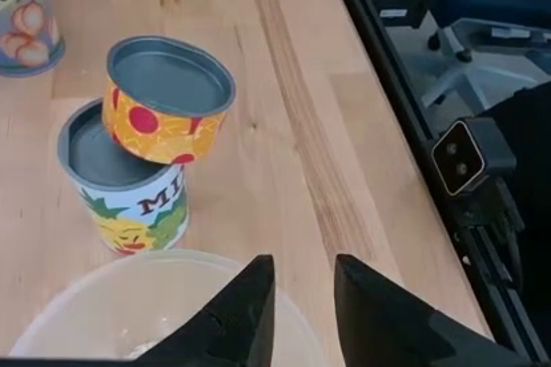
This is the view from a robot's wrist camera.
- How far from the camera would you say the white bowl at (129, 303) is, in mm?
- 240 mm
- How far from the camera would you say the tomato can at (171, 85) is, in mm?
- 218 mm
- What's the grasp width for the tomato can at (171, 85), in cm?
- 5.4 cm
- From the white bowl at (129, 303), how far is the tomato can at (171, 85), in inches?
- 4.8 in
